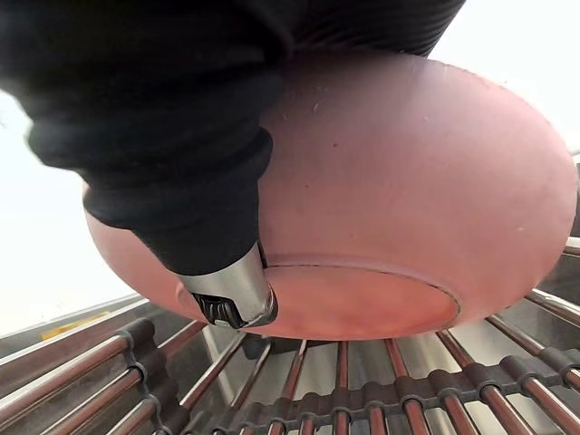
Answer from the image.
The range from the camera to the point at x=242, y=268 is 78 mm.
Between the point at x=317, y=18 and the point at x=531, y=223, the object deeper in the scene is the point at x=531, y=223.
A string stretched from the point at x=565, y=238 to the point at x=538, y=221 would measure 19 mm.
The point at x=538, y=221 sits 85 mm from the camera.
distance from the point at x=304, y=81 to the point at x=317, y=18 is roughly 13 mm
